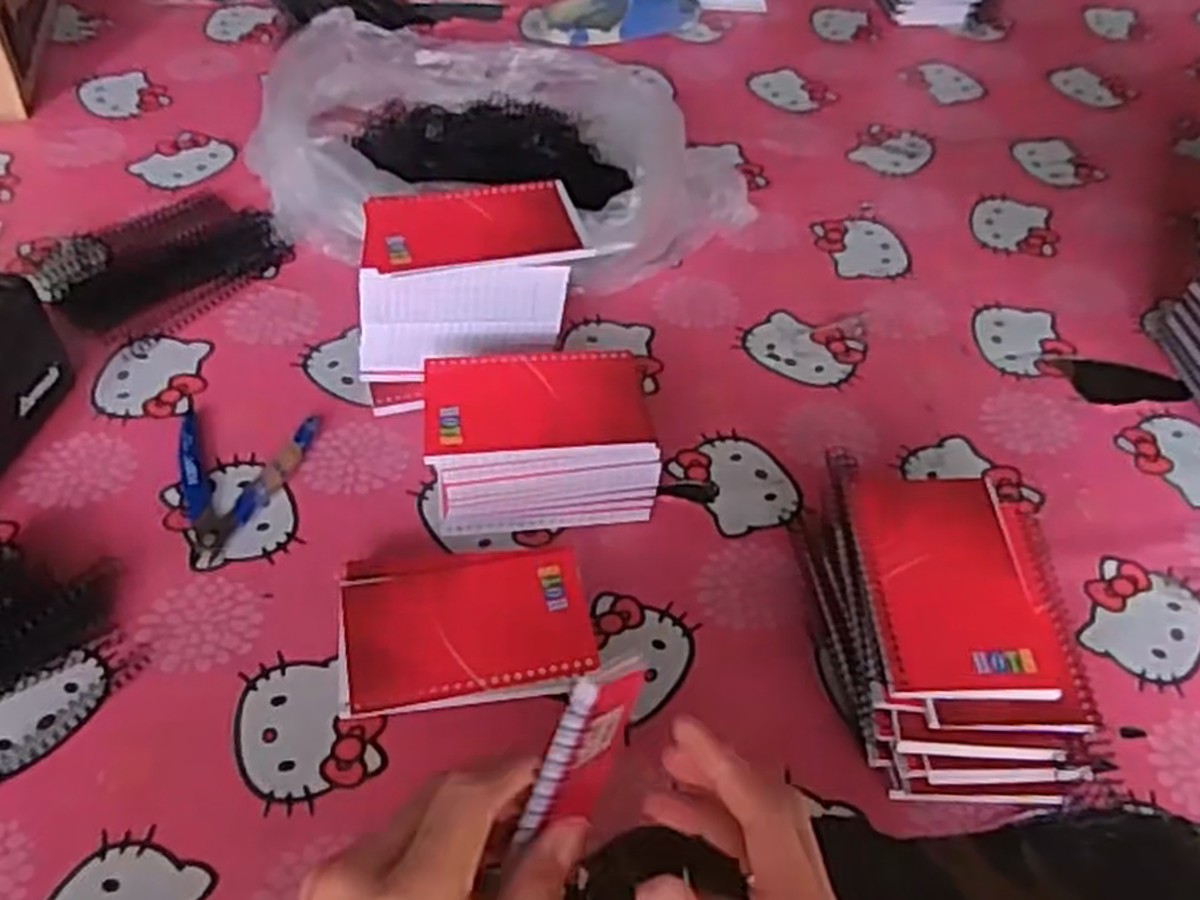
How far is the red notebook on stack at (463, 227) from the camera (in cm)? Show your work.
Opposite edges: (363, 236), (579, 221)
Physical size across the view ~ 13.9 cm
Apparent size = sqrt((579 - 363)**2 + (236 - 221)**2) = 217 px
Focal length ~ 1010 px
Distance = focal length * physical size / apparent size = 1010 * 13.9 / 217 = 64.7 cm
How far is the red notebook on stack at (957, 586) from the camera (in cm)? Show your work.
Opposite edges: (957, 479), (957, 698)
Physical size across the view ~ 11.3 cm
Apparent size = 698 - 479 = 219 px
Distance = focal length * physical size / apparent size = 1010 * 11.3 / 219 = 52.1 cm
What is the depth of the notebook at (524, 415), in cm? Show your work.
Opposite edges: (423, 412), (643, 398)
Physical size across the view ~ 13.4 cm
Apparent size = sqrt((643 - 423)**2 + (412 - 398)**2) = 220 px
Distance = focal length * physical size / apparent size = 1010 * 13.4 / 220 = 61.5 cm
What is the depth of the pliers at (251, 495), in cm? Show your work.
Opposite edges: (194, 410), (194, 546)
Physical size across the view ~ 8.4 cm
Apparent size = 546 - 410 = 136 px
Distance = focal length * physical size / apparent size = 1010 * 8.4 / 136 = 62.4 cm
